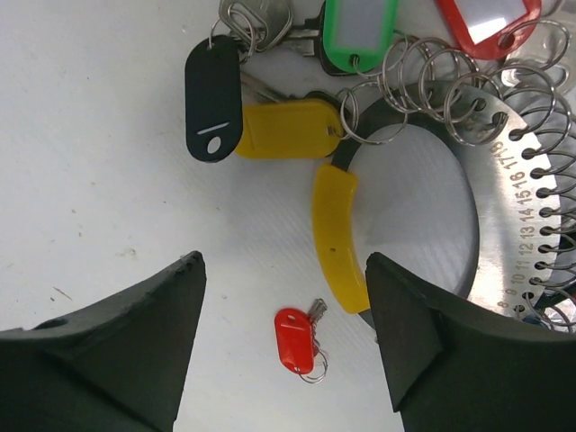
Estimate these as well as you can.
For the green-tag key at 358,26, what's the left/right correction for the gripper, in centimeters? Right 2.4 cm
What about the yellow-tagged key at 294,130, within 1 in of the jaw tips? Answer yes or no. No
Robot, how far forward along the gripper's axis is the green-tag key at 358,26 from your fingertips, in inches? Around 1.5 in
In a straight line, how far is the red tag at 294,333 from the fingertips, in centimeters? Around 7.1 cm
